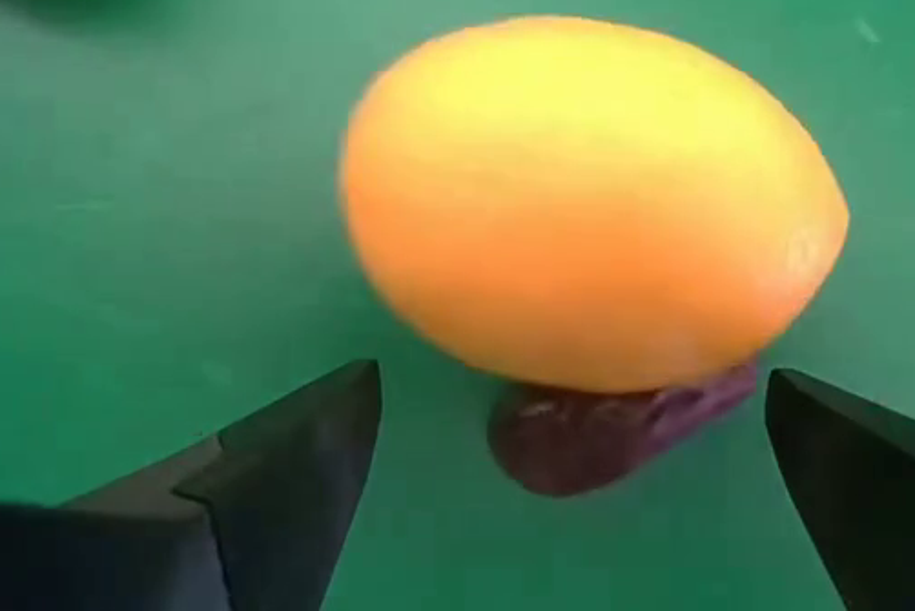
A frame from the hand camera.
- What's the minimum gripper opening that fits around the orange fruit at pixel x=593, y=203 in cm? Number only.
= 5.5
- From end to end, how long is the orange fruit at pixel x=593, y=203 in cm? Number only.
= 7.9
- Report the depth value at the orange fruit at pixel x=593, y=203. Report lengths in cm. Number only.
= 7.6
